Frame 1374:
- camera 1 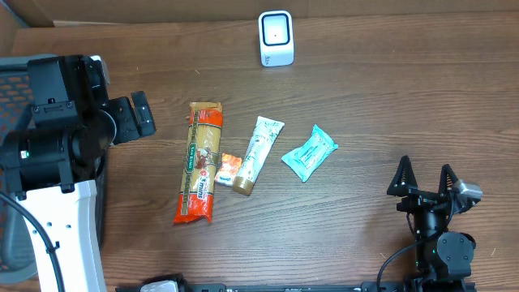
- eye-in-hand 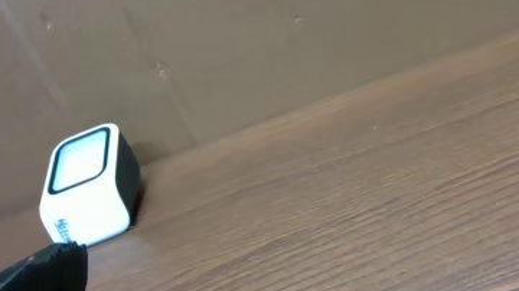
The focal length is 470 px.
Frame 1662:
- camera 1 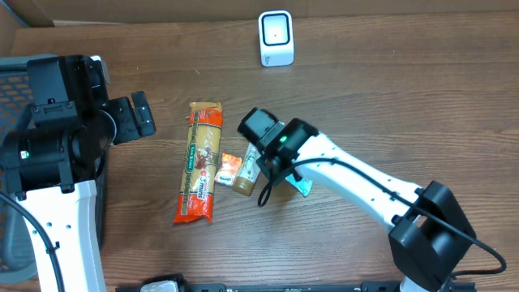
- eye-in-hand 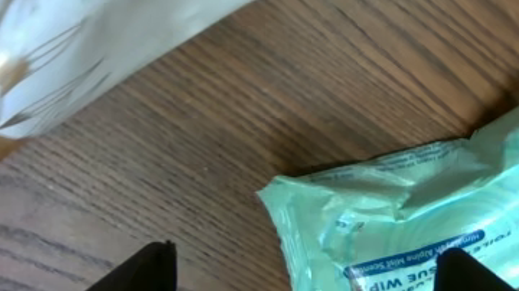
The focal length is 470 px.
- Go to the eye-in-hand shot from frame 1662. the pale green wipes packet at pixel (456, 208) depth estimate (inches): 6.3
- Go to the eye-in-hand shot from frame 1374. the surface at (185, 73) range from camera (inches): 25.1
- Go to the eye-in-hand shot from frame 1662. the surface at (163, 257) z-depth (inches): 3.7
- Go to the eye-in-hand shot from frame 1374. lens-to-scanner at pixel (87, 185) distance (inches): 21.1
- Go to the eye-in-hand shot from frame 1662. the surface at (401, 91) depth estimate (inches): 6.9
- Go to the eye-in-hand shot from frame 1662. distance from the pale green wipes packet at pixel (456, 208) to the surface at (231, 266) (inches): 3.6
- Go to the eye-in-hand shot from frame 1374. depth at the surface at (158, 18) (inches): 23.7
